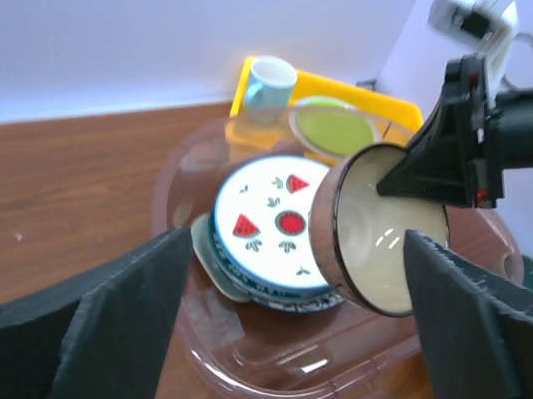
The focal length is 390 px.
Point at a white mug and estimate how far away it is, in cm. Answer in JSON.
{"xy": [266, 82], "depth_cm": 63.8}
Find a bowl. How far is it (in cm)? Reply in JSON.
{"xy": [376, 234], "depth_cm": 33.6}
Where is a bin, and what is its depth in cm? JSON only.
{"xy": [291, 373], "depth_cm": 45.1}
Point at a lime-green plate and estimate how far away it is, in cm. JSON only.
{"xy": [331, 127], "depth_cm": 68.5}
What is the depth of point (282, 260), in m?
0.470
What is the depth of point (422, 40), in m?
0.871
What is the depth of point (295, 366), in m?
0.457
